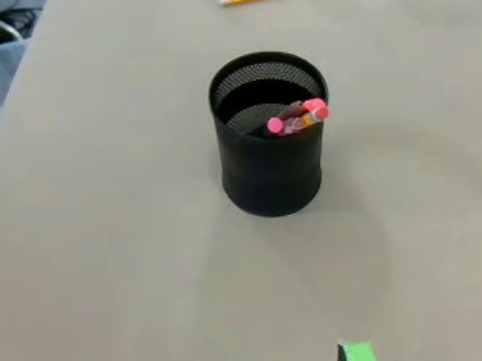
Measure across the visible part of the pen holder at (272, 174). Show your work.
Real size ≈ 12.5 cm
Edge pixels: (268, 52), (268, 215)
Size in the image = 215 - 52 = 163 px
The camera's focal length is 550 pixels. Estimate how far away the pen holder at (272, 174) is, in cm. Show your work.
Depth = focal length · real size / size in the image = 550 · 12.5 / 163 = 42.2 cm
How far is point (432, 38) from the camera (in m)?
0.503
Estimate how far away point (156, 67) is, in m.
0.540
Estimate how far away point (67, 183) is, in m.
0.486
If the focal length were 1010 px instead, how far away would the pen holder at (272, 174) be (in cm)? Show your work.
Depth = focal length · real size / size in the image = 1010 · 12.5 / 163 = 77.5 cm
